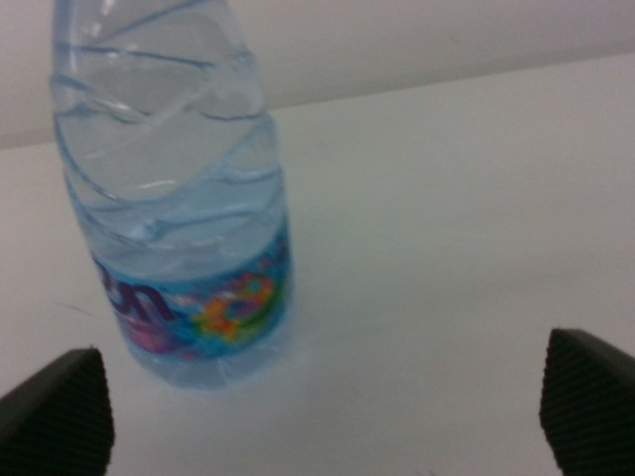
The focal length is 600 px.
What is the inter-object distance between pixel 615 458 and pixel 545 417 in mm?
28

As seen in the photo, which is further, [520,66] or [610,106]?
[520,66]

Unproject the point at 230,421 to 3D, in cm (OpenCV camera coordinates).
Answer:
(-3.1, 6.5, 21.2)

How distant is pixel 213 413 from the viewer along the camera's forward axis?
0.21m

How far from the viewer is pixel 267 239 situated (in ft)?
0.58

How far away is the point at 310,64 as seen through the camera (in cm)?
44.6

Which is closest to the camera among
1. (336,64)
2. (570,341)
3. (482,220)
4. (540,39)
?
(570,341)

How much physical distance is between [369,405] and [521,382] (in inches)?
2.28

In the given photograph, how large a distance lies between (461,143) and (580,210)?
0.08 metres

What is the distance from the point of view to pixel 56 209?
0.31m

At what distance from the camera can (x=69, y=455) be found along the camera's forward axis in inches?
4.17

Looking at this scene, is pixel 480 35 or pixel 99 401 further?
pixel 480 35

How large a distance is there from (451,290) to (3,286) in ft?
0.66

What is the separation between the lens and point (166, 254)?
16.2 centimetres

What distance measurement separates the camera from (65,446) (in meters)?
0.10

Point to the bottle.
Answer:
(179, 198)

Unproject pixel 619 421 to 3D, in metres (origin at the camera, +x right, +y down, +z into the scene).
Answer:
(0.044, 0.027, 0.089)

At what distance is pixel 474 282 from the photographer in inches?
10.41
